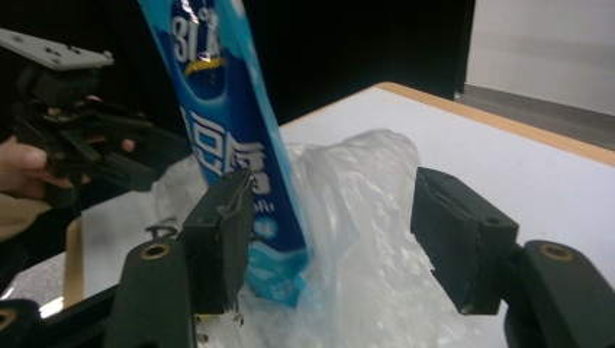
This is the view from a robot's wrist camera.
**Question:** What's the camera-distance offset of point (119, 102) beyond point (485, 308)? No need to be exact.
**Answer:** 94 cm.

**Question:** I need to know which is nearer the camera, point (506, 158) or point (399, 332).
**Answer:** Point (399, 332).

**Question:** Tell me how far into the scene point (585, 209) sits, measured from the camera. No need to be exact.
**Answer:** 28 cm.

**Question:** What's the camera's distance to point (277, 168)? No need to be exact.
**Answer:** 17 cm.

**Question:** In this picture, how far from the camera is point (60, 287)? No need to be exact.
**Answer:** 117 cm.

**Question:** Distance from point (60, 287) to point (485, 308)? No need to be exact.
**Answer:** 152 cm.

